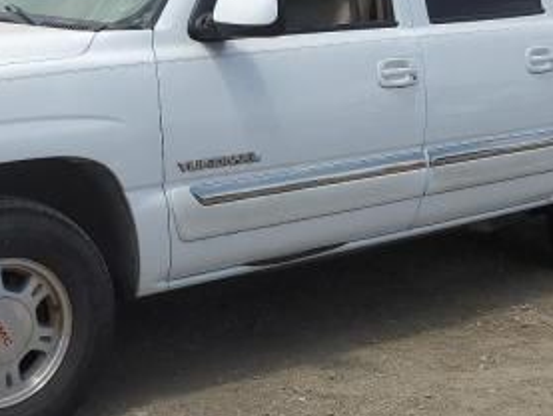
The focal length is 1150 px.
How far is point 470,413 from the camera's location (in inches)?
162

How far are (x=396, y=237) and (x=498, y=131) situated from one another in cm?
66

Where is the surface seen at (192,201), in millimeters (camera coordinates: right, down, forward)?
(-288, -24, 3929)

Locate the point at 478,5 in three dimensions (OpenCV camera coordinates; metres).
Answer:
(0.85, -0.85, 4.91)

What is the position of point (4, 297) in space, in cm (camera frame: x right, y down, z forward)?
(-85, 28, 356)

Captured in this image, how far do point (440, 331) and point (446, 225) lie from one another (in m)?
0.46

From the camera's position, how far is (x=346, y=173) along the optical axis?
4371 mm

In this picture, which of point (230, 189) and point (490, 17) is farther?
point (490, 17)

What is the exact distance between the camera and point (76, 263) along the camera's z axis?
367 cm

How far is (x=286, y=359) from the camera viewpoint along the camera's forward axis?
4568 millimetres

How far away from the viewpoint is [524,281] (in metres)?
5.79

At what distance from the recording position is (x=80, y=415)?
13.1ft

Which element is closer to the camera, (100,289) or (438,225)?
(100,289)

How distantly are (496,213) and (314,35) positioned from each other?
1379 mm

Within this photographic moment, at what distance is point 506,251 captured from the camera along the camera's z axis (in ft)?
20.7

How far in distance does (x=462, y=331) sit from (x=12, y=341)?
2.15 metres

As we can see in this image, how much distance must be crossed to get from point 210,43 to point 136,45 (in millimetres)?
283

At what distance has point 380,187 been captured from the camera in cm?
453

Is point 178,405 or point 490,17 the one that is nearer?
point 178,405

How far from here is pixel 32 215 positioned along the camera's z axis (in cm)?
357

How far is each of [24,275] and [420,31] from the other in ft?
6.30
